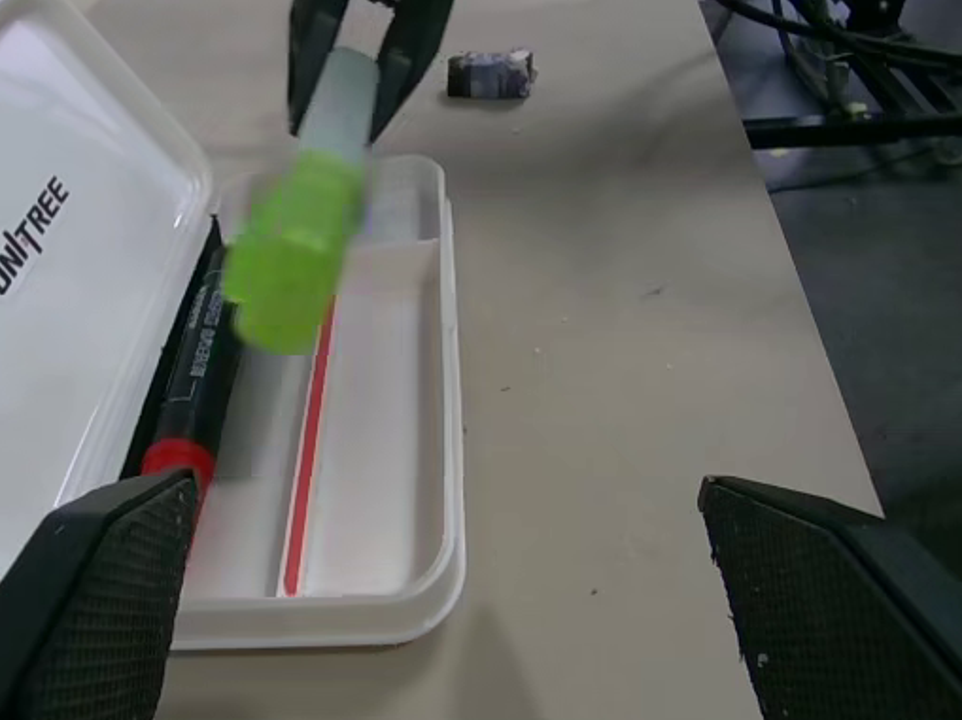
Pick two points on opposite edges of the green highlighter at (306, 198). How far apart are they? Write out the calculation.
Real size ≈ 1.8 cm
Edges: (274, 188), (360, 216)
Apparent size = √((360 - 274)² + (216 - 188)²) = 90 px
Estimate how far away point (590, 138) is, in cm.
31.7
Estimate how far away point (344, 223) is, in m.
0.148
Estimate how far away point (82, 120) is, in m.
0.244
